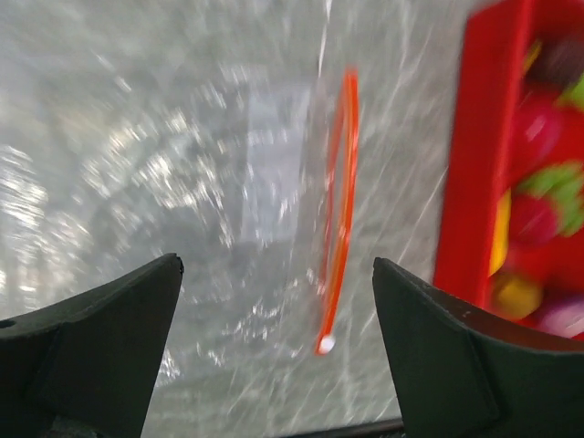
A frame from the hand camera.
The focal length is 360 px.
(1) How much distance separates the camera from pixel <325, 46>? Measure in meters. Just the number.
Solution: 0.324
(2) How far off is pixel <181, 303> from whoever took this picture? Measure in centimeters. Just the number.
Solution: 29.7
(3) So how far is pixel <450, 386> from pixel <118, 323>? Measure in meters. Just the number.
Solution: 0.084
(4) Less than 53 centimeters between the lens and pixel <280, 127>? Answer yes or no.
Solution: yes
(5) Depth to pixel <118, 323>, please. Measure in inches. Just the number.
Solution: 3.8
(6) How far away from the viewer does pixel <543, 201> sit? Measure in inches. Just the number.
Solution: 16.2
